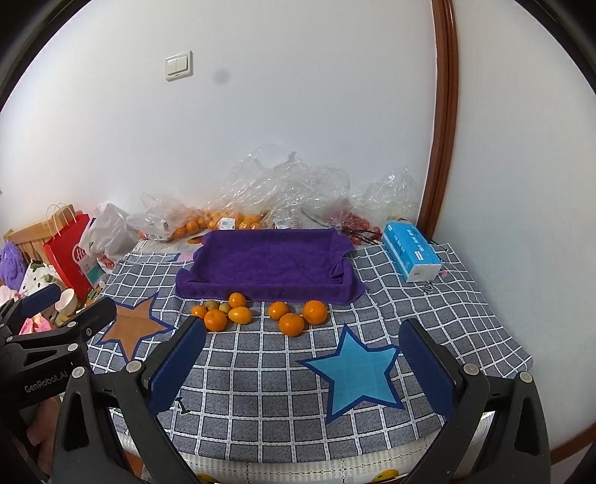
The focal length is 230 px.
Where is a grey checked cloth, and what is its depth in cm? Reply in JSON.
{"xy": [247, 404], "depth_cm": 26.8}
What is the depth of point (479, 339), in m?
0.324
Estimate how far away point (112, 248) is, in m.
0.576
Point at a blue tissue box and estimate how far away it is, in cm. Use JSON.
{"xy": [414, 257], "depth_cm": 44.5}
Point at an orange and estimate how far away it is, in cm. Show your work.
Position in the image: (290, 323)
Opposite edges: (278, 324), (304, 324)
Size in the image = 304 - 278 = 26 px
Real size ≈ 4.3 cm
Distance = focal length · real size / size in the image = 230 · 4.3 / 26 = 38.0 cm
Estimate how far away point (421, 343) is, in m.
0.084
